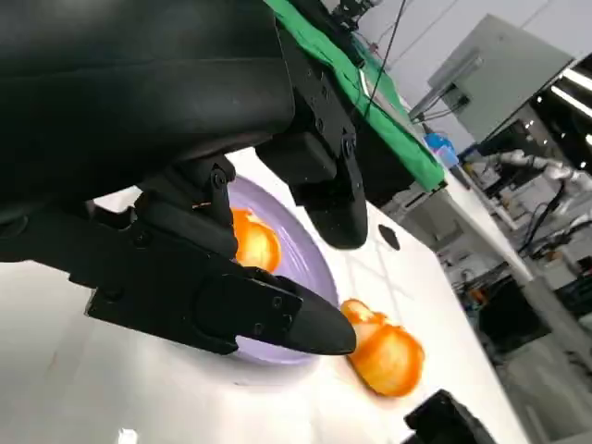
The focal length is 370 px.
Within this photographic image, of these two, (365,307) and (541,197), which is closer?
(365,307)

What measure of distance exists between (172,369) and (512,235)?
2434mm

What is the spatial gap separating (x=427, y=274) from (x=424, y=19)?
176.7cm

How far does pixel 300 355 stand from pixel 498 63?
4.884 feet

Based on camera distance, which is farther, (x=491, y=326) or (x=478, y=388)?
(x=491, y=326)

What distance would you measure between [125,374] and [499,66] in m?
1.58

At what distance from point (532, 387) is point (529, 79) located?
2.17m

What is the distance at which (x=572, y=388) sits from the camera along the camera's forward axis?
2.86 metres

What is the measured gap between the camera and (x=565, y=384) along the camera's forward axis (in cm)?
284.1

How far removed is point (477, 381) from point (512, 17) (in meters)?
2.12

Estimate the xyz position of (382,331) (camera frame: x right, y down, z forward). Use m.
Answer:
(0.078, 0.105, 0.350)

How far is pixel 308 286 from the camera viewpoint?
14.48 inches

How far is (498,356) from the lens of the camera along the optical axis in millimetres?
2238

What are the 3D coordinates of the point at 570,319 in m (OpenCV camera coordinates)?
(2.937, 1.054, 3.924)

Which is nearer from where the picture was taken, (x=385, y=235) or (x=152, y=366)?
(x=152, y=366)

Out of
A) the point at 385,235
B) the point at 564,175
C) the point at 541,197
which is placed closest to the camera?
the point at 385,235

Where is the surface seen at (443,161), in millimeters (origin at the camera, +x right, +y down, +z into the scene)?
(522, -228, 1330)

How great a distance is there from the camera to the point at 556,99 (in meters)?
4.46

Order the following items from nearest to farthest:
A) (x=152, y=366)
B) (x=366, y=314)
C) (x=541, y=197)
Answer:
(x=152, y=366), (x=366, y=314), (x=541, y=197)

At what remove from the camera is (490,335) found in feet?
7.54

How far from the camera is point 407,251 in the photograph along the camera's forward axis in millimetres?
686

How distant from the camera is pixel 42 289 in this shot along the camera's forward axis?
204mm

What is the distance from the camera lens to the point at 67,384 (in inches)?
7.24
